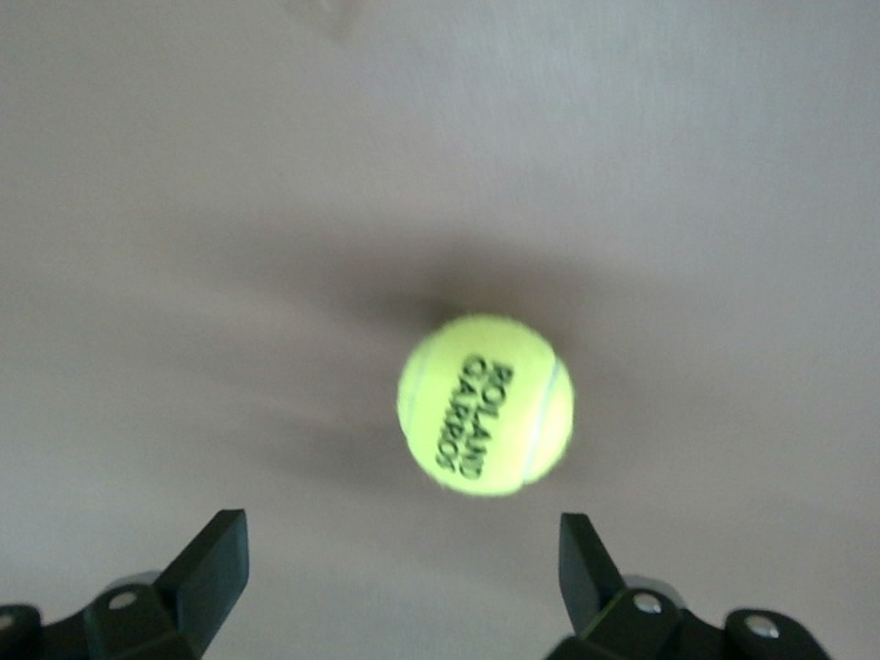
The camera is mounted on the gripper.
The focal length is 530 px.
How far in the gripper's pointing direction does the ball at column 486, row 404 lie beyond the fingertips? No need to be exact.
3 cm
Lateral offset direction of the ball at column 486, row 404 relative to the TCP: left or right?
right
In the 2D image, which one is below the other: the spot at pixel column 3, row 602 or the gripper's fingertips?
the spot at pixel column 3, row 602
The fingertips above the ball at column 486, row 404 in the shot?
no
